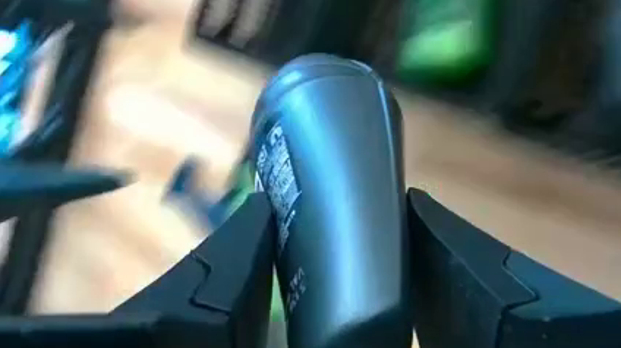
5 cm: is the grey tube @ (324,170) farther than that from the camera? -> yes
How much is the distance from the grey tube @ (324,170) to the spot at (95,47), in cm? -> Close to 52.1 cm.
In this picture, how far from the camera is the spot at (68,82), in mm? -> The depth is 523 mm.
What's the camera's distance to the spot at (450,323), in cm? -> Roughly 7.9 cm from the viewpoint.
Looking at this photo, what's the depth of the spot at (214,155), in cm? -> The camera is 37.4 cm from the spot at (214,155).
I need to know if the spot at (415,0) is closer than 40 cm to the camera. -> yes
